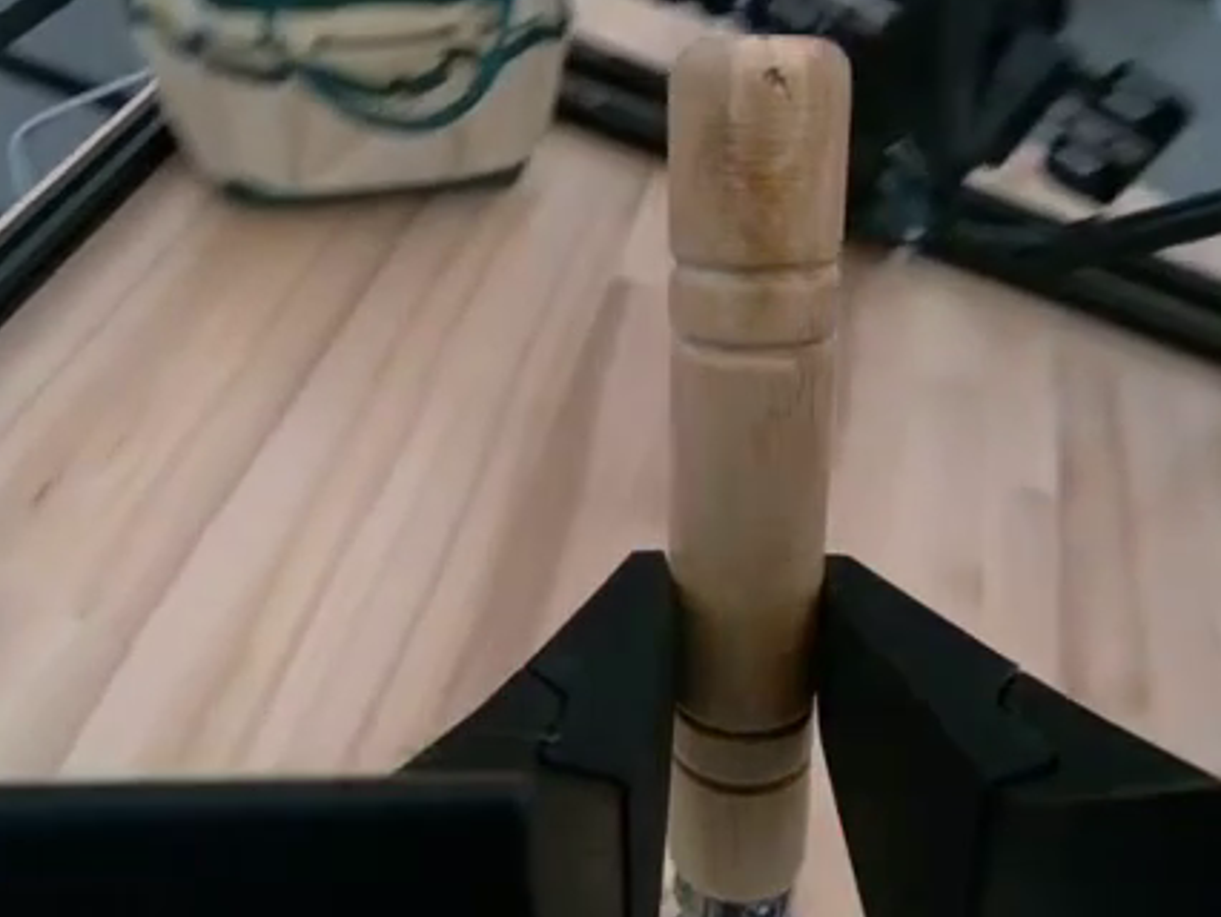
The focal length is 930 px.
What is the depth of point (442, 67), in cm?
43.8
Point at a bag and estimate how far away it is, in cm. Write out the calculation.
Position in the image: (351, 38)
Edges: (147, 60), (560, 60)
Size in the image = 560 - 147 = 413 px
Actual size ~ 19.5 cm
Depth = focal length * actual size / size in the image = 930 * 19.5 / 413 = 43.9 cm
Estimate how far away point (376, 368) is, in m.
0.455
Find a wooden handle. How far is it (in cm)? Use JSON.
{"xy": [758, 110], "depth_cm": 8.1}
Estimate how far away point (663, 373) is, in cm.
49.9
